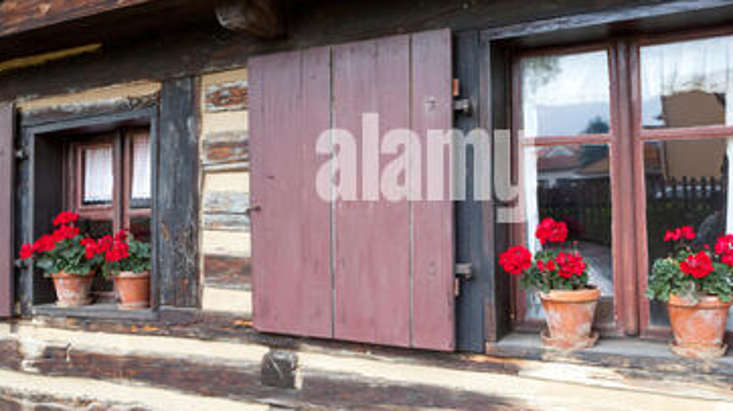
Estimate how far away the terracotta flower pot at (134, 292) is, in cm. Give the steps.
Opposite edges: (131, 271), (131, 309)
Real size ≈ 22.3 cm
Size in the image = 309 − 271 = 38 px
Focal length ≈ 570 px
Depth = focal length × real size / size in the image = 570 × 22.3 / 38 = 334.5 cm
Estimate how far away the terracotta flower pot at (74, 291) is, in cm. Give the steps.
Opposite edges: (51, 277), (93, 277)
Real size ≈ 26.1 cm
Size in the image = 93 − 51 = 42 px
Depth = focal length × real size / size in the image = 570 × 26.1 / 42 = 354.2 cm
